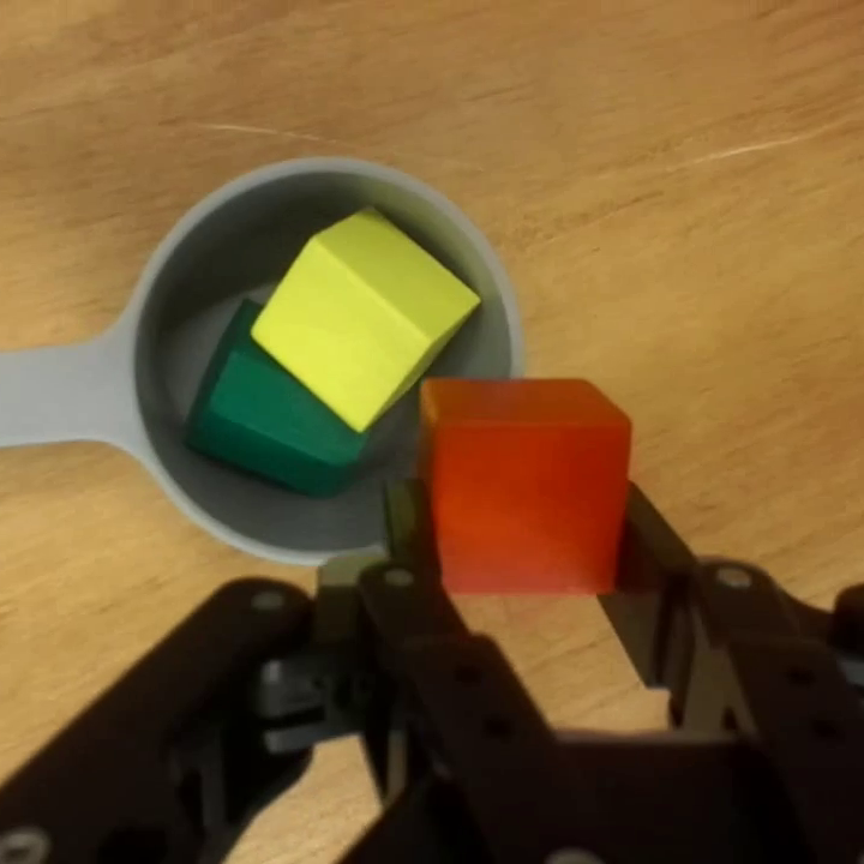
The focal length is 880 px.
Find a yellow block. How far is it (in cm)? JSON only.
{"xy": [365, 317], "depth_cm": 18.6}
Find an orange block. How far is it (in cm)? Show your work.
Position in the image: (533, 504)
Opposite edges: (427, 487), (629, 487)
Apparent size = 629 - 427 = 202 px
Actual size: about 3.4 cm
Depth = focal length * actual size / apparent size = 880 * 3.4 / 202 = 14.8 cm
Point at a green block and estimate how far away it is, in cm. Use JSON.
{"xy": [269, 413], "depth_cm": 20.2}
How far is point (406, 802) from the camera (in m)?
0.088
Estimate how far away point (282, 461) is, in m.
0.209
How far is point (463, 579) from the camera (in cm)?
15.2
